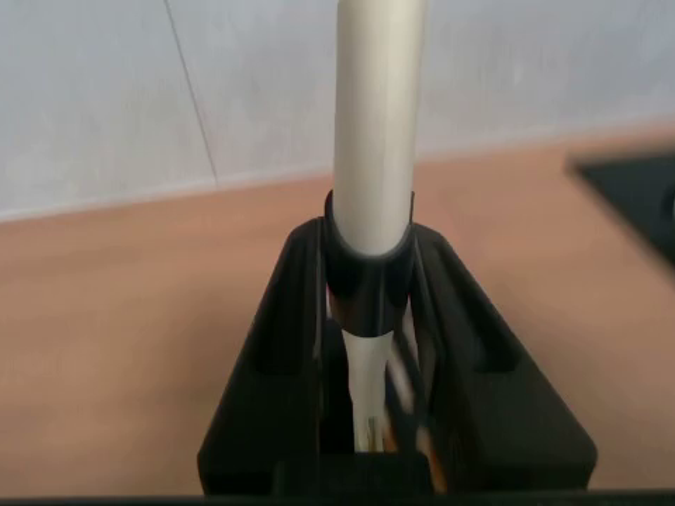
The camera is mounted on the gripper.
Q: Report the depth value at pixel (668, 368). Tell me briefly.
A: About 17.3 inches from the camera.
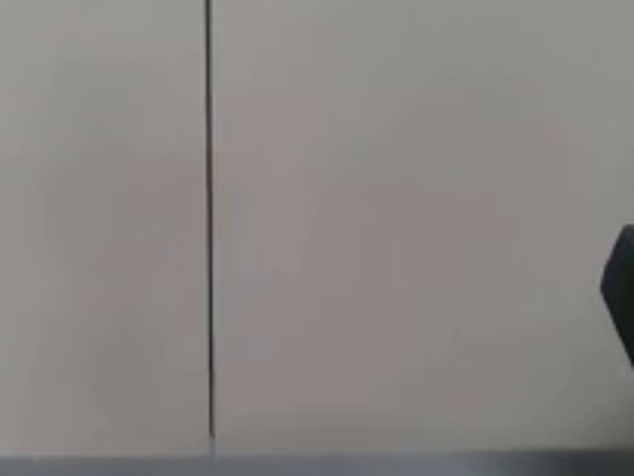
Q: Report the depth value at the cupboard doors at (210, 89). Tell me briefly.
A: About 24.7 inches from the camera.
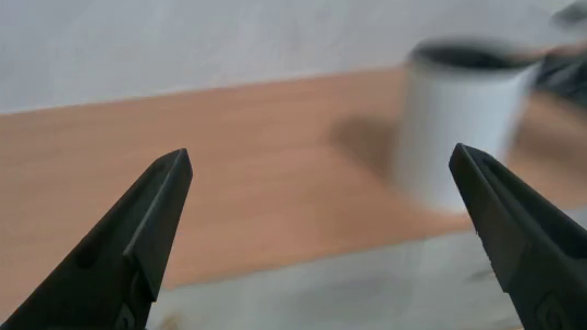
Q: Report the depth value at the holder at (455, 126). Tell me briefly.
A: About 17.3 inches from the camera.
